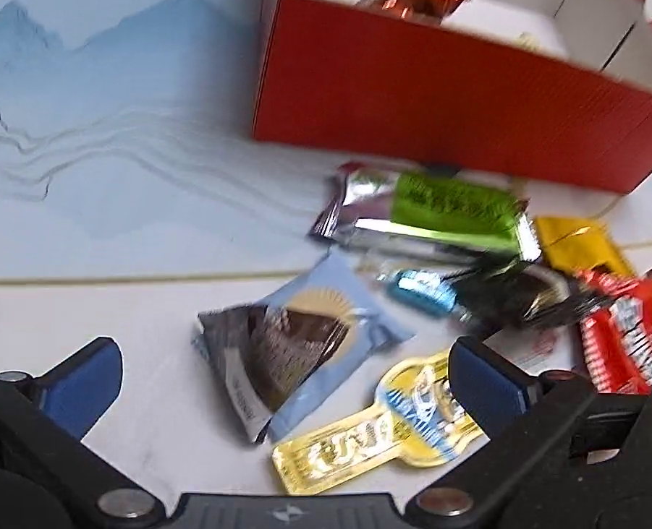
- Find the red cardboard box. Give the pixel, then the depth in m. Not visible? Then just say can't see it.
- (x=467, y=95), 0.264 m
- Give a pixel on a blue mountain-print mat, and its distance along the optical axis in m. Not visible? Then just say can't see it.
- (x=89, y=108), 0.287 m
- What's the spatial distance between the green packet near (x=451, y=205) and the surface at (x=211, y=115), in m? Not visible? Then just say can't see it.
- 0.147 m
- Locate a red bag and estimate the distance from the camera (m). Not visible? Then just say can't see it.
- (x=625, y=334), 0.263 m
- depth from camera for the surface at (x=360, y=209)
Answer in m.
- 0.273 m
